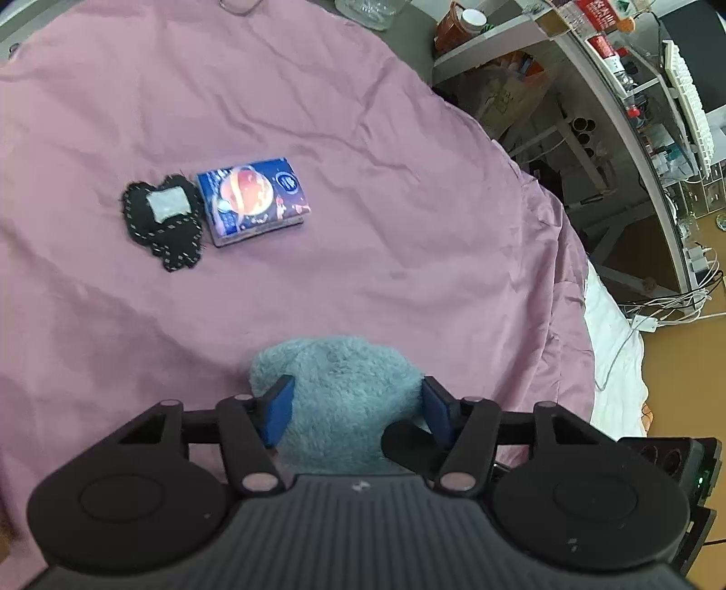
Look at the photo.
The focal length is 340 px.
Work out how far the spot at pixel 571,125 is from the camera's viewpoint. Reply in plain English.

Maybe 64.9cm.

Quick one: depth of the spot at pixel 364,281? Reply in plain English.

26.2cm from the camera.

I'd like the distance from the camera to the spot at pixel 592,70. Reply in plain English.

It's 31.9cm away.

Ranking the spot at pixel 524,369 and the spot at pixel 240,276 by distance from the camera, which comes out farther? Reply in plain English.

The more distant is the spot at pixel 524,369.

